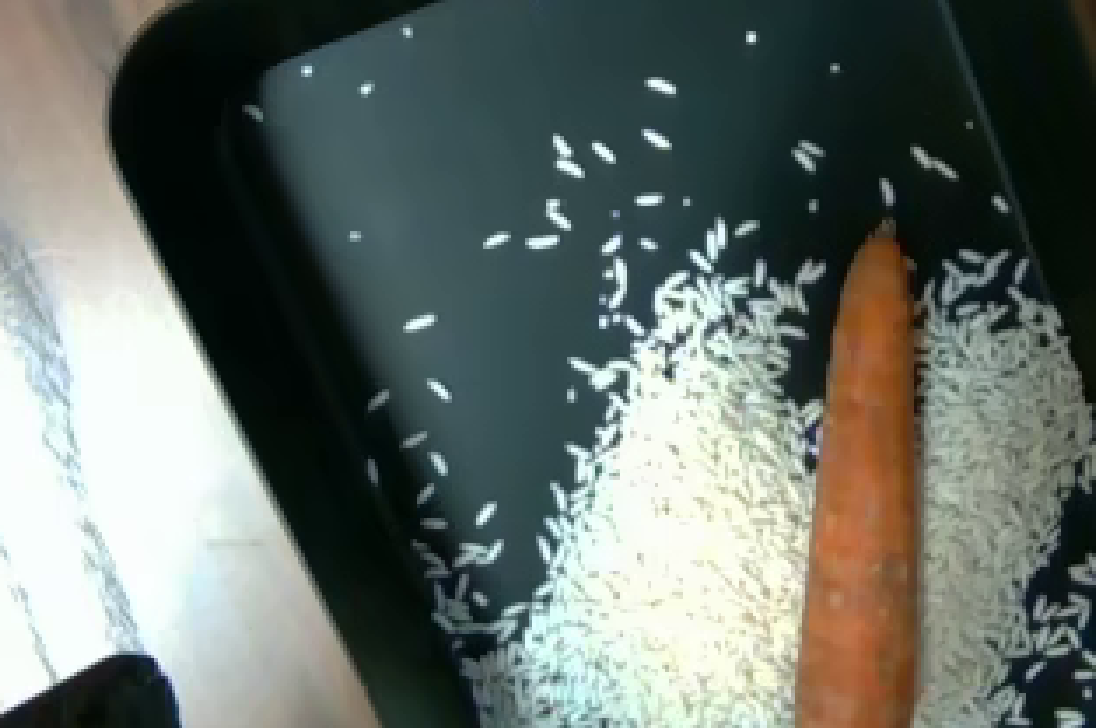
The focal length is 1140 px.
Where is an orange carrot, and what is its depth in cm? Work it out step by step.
Location: (863, 519)
Edge pixels: (814, 509), (919, 509)
Size in pixels = 919 − 814 = 105 px
Actual size ≈ 2.4 cm
Distance from the camera = focal length × actual size / size in pixels = 1140 × 2.4 / 105 = 26.1 cm
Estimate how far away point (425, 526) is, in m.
0.266
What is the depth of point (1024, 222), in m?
0.277
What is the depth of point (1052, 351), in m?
0.282
